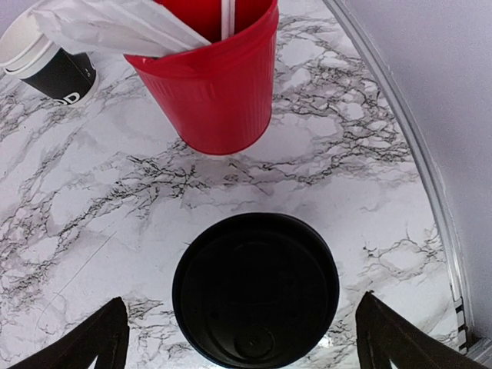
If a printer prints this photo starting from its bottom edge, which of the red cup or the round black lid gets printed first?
the round black lid
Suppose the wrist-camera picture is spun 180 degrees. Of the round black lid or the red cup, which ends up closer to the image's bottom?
the red cup
